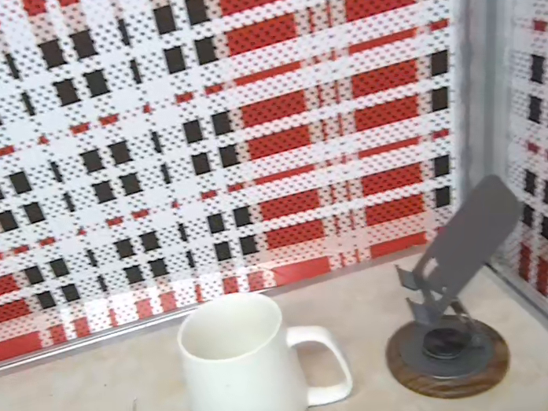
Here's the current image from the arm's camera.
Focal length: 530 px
Which one is closer up, the spot at (197, 9) or the spot at (485, 207)? Answer: The spot at (485, 207).
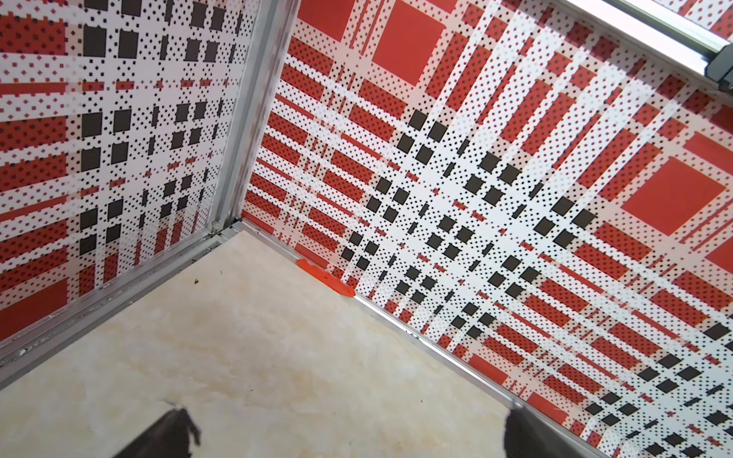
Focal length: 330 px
Which one is closer up, the spot at (651, 286) or the spot at (29, 52)? Answer: The spot at (29, 52).
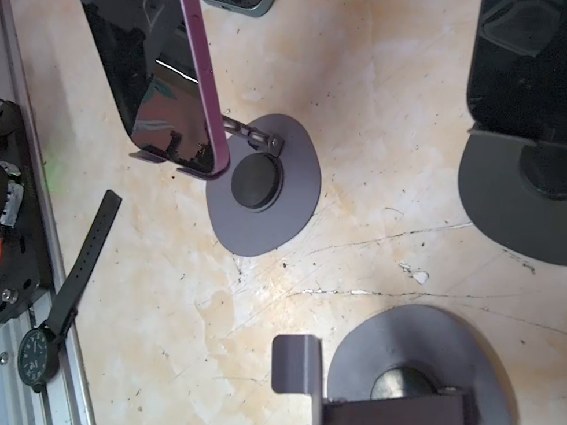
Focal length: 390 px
Which one is closer up, the spot at (496, 309) or the spot at (47, 401)? Answer: The spot at (496, 309).
